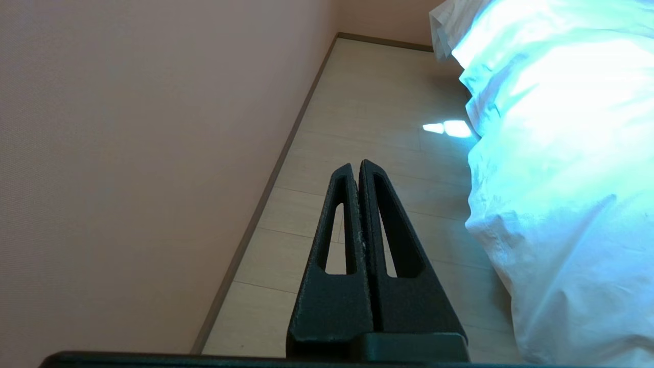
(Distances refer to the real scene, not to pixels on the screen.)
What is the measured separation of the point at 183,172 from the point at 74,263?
236 mm

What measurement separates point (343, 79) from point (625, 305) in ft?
5.678

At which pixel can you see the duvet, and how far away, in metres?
[557, 154], 0.602 metres

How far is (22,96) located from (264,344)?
69.4cm

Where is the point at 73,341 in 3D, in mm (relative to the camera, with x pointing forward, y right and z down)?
(383, -297, 178)

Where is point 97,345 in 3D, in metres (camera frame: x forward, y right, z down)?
(0.428, -0.300, 0.204)

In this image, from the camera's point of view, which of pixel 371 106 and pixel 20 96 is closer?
pixel 20 96

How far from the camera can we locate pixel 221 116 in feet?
2.268

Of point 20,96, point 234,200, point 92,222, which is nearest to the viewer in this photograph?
point 20,96

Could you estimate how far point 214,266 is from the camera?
79.4cm

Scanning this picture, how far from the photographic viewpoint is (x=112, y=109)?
38.2 cm

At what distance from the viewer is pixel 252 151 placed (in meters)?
0.931

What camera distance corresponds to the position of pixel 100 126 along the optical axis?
14.53 inches

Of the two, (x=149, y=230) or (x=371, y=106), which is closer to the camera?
(x=149, y=230)

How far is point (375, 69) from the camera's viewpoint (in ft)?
7.036

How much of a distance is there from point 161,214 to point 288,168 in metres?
0.779

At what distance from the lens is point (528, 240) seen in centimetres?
58.9

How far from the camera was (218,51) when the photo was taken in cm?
62.7
